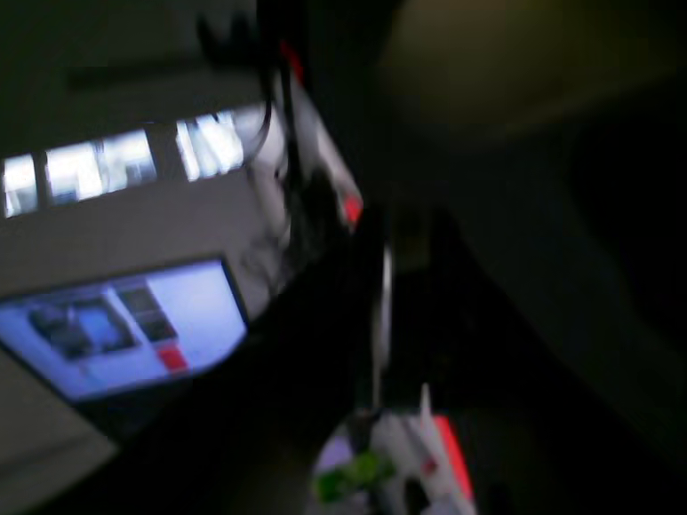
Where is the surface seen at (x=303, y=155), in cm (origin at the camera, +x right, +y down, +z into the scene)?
(-4.9, -13.3, 65.3)

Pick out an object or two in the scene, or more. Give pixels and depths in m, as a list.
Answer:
- lit monitor (116,331): 0.933 m
- t-shirt (526,43): 0.169 m

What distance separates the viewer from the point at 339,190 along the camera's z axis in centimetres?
52.5

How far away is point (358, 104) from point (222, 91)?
372 mm

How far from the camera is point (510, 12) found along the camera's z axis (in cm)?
17.3

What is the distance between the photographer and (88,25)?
592mm

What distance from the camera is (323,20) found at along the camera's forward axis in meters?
0.40

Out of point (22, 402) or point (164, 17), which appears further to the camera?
point (22, 402)

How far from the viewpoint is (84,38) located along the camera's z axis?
1.970 feet

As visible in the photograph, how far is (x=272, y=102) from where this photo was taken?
70.4cm

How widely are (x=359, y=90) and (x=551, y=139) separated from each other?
8.51 inches

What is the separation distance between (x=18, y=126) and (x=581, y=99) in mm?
709

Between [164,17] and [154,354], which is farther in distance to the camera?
[154,354]

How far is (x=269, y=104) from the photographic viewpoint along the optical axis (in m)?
0.71

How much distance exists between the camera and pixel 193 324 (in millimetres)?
967

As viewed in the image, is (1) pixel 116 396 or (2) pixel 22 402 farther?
(2) pixel 22 402

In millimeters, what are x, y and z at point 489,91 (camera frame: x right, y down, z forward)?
(62, -70, 201)

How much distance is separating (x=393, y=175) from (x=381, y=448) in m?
0.63
